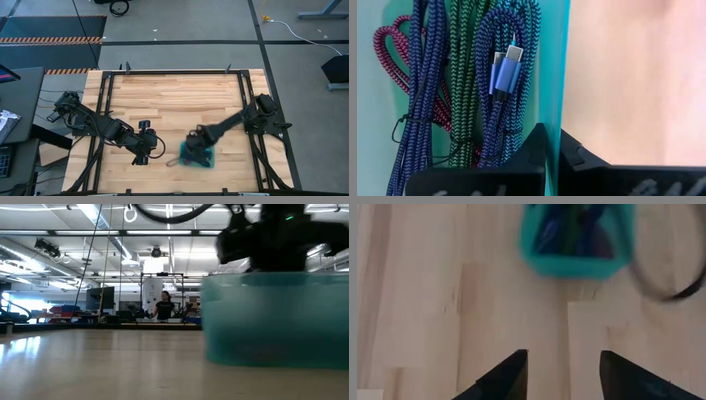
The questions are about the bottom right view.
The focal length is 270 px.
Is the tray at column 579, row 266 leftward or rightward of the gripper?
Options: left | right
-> right
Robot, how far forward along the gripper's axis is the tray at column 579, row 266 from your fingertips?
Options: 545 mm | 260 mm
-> 260 mm
